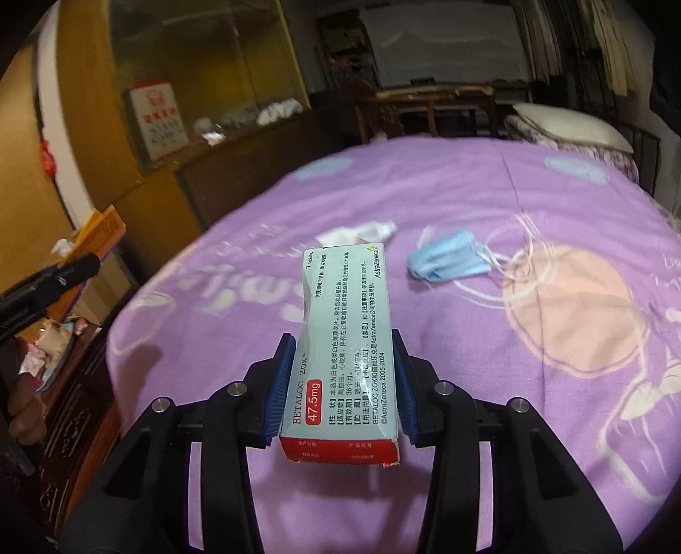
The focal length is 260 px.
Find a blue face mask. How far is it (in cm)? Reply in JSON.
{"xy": [450, 258], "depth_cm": 20.4}
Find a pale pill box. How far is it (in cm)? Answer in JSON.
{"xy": [341, 405], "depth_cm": 8.5}
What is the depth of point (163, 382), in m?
0.199
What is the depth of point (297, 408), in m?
0.086
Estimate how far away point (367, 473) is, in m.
0.115
